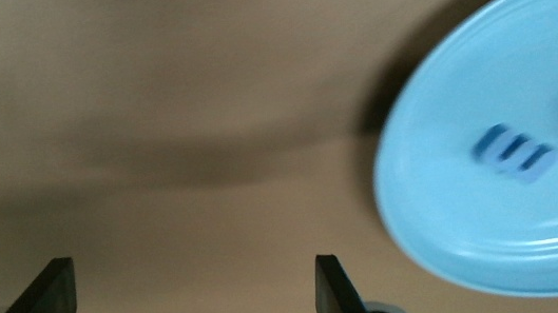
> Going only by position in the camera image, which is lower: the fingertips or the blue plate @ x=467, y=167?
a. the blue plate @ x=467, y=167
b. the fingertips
b.
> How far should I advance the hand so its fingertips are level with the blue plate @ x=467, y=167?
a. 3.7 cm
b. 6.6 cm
b.
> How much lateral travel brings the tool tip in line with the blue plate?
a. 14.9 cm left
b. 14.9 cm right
b.
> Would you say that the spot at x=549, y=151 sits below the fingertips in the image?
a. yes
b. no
b.
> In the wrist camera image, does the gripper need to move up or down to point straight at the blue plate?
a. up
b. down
a.
